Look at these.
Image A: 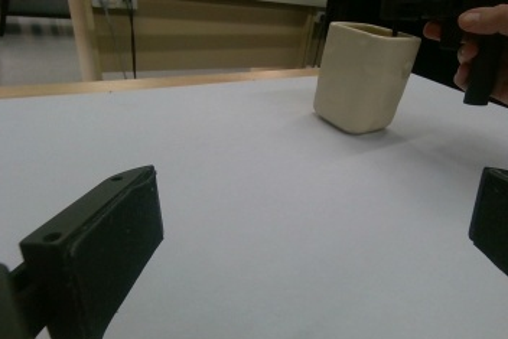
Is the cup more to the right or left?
right

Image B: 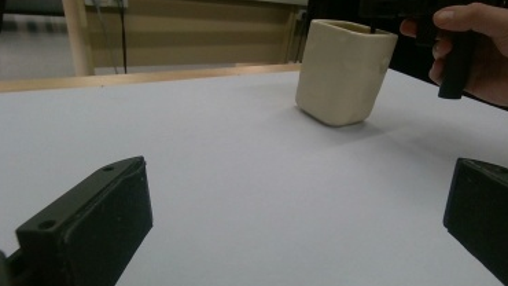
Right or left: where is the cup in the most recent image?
right

